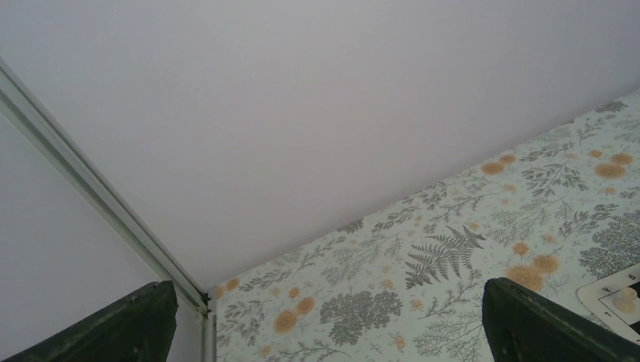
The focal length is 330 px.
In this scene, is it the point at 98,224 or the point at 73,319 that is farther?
the point at 98,224

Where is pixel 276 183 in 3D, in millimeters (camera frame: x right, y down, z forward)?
(-82, 6, 599)

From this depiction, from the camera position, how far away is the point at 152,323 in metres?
0.08

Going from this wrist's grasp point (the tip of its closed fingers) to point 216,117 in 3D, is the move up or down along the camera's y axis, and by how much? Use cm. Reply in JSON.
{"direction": "up", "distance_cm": 13.5}

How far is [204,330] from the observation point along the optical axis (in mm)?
607

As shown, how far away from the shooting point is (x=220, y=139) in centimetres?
53.7

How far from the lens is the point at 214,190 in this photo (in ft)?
1.88

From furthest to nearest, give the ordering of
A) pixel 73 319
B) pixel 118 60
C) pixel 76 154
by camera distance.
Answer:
1. pixel 76 154
2. pixel 118 60
3. pixel 73 319

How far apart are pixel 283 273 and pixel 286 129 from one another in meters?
0.27

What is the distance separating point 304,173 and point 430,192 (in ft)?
0.86

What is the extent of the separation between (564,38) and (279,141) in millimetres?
571

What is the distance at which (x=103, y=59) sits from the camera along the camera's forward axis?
1.462 feet

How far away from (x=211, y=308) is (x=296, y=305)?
0.19 m

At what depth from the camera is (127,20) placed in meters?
0.43

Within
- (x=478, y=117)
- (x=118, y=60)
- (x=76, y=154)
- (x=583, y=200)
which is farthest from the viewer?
(x=478, y=117)

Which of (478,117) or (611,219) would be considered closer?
(611,219)

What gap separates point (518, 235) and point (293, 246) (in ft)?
1.33

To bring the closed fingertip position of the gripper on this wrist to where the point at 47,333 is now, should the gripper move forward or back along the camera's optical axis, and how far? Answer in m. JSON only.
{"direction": "forward", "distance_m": 0.244}

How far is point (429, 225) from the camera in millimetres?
596

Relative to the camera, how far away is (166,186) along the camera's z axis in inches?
21.56

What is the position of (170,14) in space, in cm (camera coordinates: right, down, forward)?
(-20.6, -22.7, 44.4)

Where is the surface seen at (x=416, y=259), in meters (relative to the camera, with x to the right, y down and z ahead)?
(0.159, 0.132, 0.545)

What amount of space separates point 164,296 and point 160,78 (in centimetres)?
46.7

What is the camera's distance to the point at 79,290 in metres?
0.40

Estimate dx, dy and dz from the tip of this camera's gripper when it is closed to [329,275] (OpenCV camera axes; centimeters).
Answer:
(1.3, 13.4, 48.2)

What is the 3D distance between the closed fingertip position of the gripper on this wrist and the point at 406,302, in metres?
0.44

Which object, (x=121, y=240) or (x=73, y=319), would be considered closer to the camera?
(x=73, y=319)
